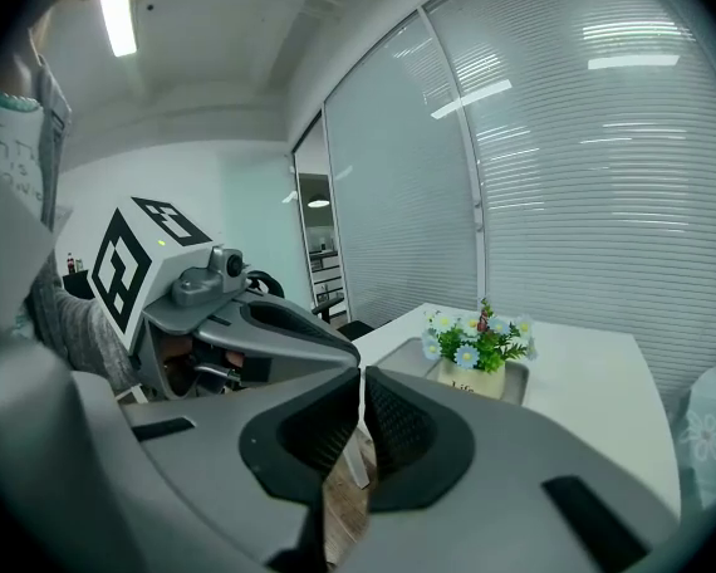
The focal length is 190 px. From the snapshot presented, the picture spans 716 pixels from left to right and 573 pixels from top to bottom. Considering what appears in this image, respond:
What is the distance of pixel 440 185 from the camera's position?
75.4 centimetres

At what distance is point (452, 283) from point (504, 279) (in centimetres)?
23.6

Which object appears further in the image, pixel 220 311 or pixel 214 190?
pixel 214 190

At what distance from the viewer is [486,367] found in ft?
0.795

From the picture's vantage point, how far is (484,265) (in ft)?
2.223

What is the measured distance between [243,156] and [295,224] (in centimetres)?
106.3

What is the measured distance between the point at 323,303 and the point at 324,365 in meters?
1.278

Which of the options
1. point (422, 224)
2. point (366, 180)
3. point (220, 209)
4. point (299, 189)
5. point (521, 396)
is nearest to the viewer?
point (521, 396)

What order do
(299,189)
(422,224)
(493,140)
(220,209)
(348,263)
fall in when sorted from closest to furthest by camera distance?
(493,140) → (422,224) → (348,263) → (220,209) → (299,189)

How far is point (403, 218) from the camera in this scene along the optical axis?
973mm

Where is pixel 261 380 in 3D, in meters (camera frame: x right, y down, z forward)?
(-0.058, 0.057, 0.103)

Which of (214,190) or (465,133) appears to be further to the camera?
(214,190)

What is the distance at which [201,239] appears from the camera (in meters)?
0.125

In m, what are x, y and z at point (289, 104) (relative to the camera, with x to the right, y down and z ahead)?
(-0.921, -2.327, 1.798)

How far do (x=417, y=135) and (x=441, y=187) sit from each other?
31.3 centimetres

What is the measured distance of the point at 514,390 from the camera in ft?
0.907

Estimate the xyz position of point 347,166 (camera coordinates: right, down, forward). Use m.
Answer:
(-0.085, -0.875, 1.244)

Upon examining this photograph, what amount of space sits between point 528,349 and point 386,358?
1.040 feet

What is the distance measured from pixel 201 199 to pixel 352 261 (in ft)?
6.027

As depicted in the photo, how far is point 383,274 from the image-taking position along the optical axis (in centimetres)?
121.3

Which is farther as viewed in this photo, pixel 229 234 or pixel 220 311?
pixel 229 234

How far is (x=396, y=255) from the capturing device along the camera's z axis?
42.92 inches

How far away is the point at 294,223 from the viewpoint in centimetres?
223.5
